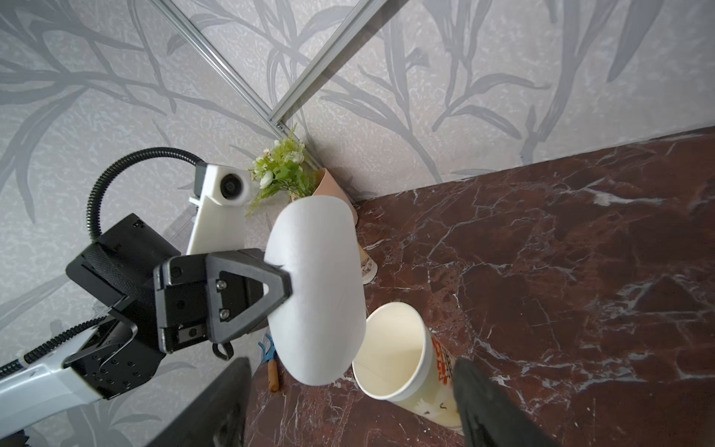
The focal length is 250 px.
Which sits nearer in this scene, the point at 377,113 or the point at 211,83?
the point at 377,113

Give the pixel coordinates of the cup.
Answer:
(394,352)

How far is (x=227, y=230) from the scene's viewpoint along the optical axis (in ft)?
0.746

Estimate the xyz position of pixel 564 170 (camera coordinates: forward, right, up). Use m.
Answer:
(0.428, 0.368, 0.088)

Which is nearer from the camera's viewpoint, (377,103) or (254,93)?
(377,103)

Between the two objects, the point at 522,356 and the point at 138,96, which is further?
the point at 138,96

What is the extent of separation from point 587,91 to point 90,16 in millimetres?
1049

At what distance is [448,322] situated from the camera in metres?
0.405

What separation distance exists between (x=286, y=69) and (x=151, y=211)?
1.635 feet

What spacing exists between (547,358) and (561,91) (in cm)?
37.8

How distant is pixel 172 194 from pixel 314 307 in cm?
71.6

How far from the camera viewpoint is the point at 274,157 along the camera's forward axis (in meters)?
0.688

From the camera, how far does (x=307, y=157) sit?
806mm

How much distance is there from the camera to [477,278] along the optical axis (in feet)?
1.372

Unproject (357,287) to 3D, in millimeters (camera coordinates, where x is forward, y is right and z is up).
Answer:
(176, 6, -41)

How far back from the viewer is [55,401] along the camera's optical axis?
242mm

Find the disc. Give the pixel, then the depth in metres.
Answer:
(317, 289), 0.165 metres

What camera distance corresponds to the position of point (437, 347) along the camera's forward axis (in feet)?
0.803

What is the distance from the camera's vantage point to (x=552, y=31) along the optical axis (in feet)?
1.177
